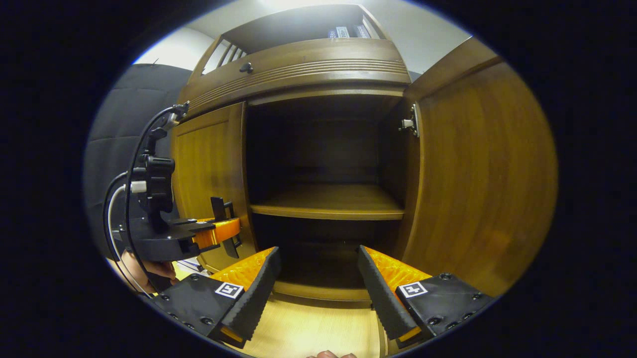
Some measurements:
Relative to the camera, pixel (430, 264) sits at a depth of 0.138 metres.
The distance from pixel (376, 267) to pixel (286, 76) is 0.319 metres.
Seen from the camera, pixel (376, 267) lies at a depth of 0.101 metres.
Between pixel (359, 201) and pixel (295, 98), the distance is 0.255 metres.
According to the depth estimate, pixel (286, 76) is 0.212 metres from the camera.
